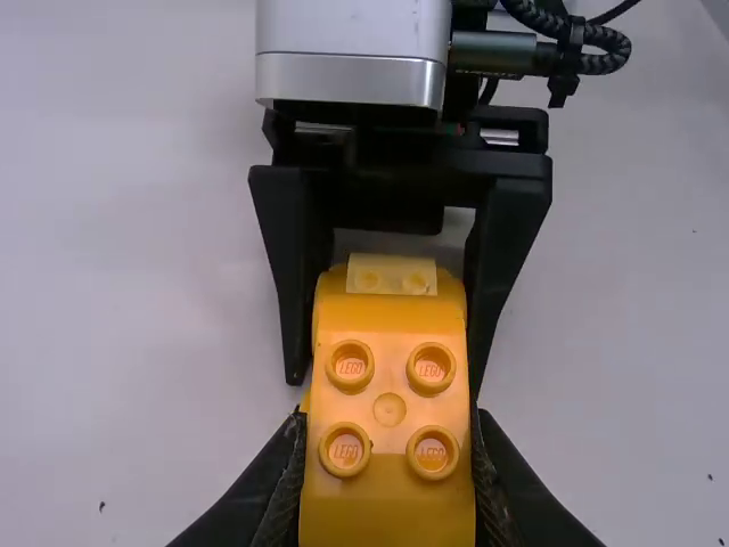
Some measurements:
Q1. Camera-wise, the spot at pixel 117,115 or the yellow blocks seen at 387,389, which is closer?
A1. The yellow blocks seen at 387,389

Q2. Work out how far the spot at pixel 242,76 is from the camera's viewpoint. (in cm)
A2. 30 cm

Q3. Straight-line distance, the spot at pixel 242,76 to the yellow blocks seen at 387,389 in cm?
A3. 27 cm

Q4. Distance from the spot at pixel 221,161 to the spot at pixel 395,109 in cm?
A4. 17 cm

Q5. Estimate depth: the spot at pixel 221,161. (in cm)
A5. 25 cm

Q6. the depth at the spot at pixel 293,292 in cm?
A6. 16 cm

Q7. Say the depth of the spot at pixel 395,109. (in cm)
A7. 10 cm

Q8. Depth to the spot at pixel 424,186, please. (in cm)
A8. 15 cm

